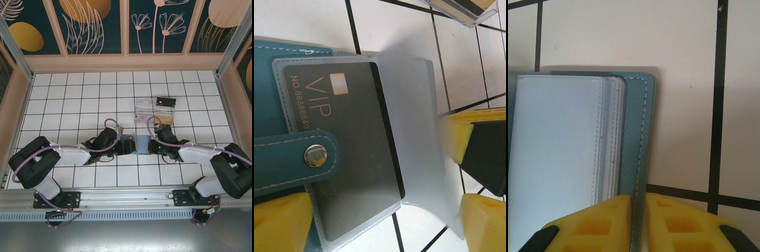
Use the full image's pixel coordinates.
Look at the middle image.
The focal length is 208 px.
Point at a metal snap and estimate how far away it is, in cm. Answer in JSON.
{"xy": [315, 156], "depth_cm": 9.4}
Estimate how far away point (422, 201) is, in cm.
16.9
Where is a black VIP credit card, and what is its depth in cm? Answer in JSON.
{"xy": [353, 131], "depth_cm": 11.4}
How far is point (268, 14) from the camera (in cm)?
10.1
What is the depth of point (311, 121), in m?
0.100
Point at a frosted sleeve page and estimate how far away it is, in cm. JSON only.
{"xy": [418, 136], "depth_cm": 15.6}
